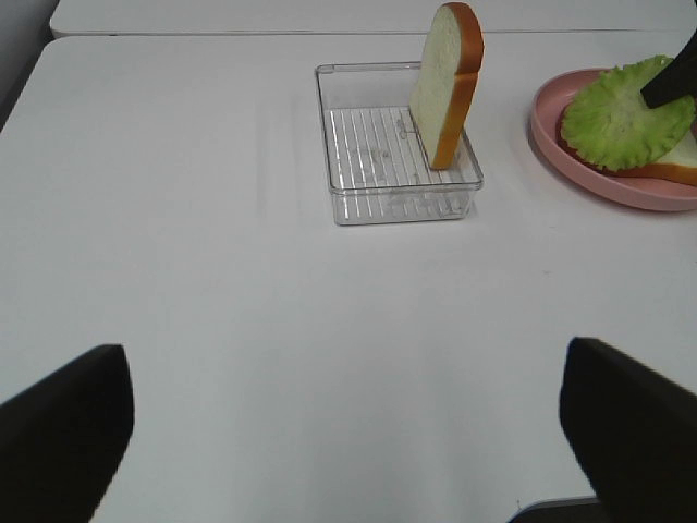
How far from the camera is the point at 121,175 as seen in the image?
512 millimetres

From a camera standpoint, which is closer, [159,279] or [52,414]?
[52,414]

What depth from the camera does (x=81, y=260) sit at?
44.5cm

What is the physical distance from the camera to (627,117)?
505mm

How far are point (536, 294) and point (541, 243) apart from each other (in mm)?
58

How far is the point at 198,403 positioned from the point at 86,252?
17.5 centimetres

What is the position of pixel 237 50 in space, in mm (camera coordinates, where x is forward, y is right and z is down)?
(665, -133, -230)

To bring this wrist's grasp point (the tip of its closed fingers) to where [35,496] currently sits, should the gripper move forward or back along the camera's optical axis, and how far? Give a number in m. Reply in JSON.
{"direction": "back", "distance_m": 0.035}

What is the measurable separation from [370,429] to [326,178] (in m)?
0.249

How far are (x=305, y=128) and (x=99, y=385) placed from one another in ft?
1.594

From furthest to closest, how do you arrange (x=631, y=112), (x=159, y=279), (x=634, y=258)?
1. (x=631, y=112)
2. (x=634, y=258)
3. (x=159, y=279)

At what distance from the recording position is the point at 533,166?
1.773ft

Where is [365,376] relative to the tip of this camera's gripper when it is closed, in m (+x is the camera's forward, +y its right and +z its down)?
(0.263, 0.014, 0.067)

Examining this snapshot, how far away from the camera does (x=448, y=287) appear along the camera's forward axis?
1.440ft

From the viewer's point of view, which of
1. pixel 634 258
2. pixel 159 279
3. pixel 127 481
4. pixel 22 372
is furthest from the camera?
pixel 634 258

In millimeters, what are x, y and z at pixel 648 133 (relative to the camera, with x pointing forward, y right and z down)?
(497, 277, -96)

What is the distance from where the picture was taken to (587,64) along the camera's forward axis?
66.7 centimetres

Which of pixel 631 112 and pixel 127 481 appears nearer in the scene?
pixel 127 481

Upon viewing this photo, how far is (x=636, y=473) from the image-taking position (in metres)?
0.095

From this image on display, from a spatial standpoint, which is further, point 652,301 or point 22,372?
point 652,301

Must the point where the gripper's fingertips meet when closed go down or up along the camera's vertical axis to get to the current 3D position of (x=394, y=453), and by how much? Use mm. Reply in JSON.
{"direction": "down", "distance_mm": 108}

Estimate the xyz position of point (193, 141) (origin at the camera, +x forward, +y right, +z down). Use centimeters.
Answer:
(54.9, -15.6, -9.8)

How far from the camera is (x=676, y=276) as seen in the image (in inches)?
17.84

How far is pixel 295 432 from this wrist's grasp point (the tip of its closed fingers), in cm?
25.6

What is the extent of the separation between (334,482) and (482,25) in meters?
0.616

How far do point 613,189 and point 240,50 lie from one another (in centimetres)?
45.2

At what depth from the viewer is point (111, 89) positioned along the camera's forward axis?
1.979 ft
